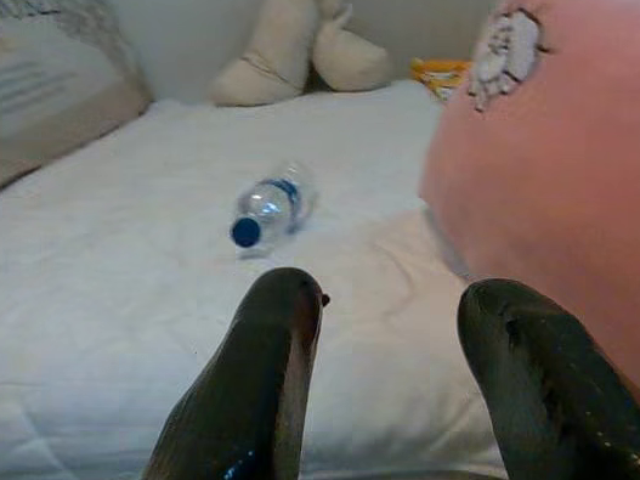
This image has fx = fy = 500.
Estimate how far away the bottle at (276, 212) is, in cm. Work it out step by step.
True size ~ 6.8 cm
Edges: (255, 185), (291, 232)
Size in the image = sqrt((291 - 255)**2 + (232 - 185)**2) = 59 px
Depth = focal length * true size / size in the image = 500 * 6.8 / 59 = 57.6 cm
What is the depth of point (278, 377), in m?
0.065
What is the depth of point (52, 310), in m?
0.466
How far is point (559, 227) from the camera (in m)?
0.304
